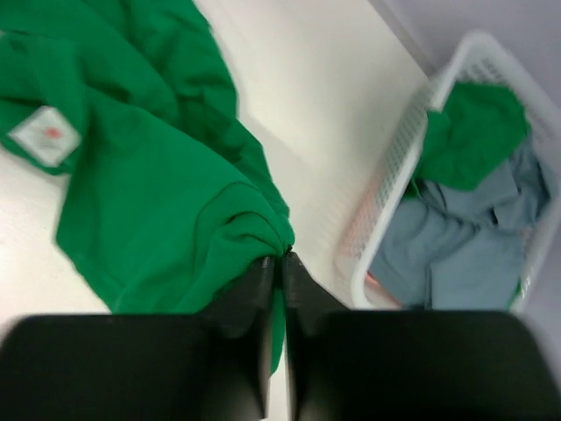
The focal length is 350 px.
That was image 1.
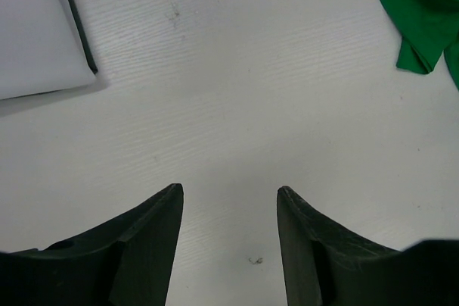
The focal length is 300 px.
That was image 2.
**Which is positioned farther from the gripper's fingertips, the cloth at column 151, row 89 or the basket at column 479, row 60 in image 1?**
The basket

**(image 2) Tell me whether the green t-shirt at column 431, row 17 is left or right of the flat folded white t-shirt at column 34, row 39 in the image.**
Right

